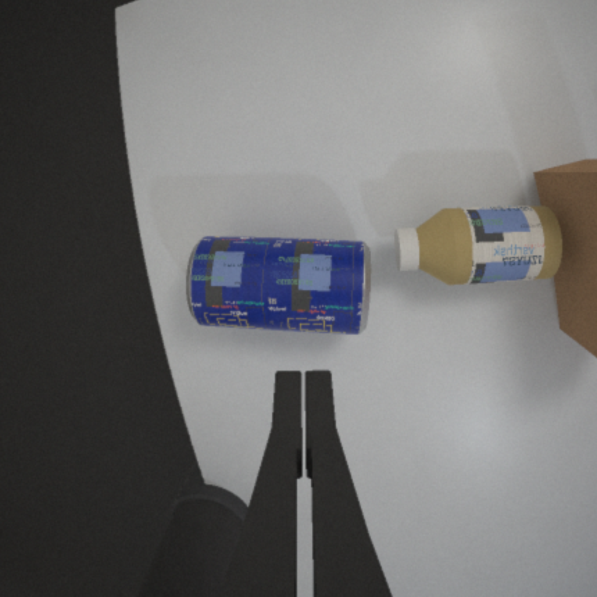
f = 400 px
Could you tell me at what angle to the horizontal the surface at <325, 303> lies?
about 5°
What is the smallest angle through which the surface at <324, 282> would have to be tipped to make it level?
about 18°
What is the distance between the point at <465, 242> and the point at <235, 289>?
about 153 mm
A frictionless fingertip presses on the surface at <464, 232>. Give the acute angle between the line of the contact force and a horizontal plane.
about 61°
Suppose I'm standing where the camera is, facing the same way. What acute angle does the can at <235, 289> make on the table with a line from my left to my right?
about 1°
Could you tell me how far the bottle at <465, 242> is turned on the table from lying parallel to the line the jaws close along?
about 5°
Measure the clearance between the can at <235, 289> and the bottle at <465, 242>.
about 20 mm
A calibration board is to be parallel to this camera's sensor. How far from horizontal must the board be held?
about 17°
